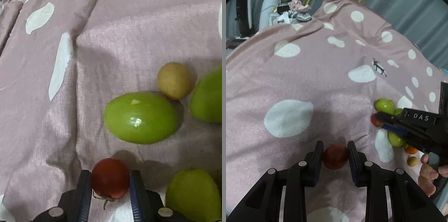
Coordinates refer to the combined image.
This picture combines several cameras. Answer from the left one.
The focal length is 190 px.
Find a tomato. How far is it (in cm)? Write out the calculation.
Location: (111, 179)
Edge pixels: (110, 157), (110, 201)
Size in pixels = 201 - 157 = 44 px
True size ≈ 3.0 cm
Depth = focal length * true size / size in pixels = 190 * 3.0 / 44 = 13.0 cm
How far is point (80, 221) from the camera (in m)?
0.075
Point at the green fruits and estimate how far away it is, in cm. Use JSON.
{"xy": [142, 117], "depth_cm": 11.1}
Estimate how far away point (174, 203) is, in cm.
9.3
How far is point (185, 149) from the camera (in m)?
0.123
